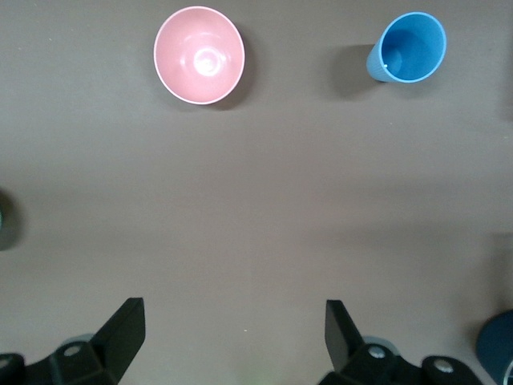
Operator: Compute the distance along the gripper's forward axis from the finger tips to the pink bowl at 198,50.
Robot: Approximately 36.4 cm.
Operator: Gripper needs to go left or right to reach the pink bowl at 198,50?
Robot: Left.
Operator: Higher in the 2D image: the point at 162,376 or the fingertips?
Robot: The fingertips.
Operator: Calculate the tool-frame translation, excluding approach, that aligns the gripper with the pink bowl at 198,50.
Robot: 8.2 cm to the left / 25.0 cm up.
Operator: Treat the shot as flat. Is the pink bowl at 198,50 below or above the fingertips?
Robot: Above.
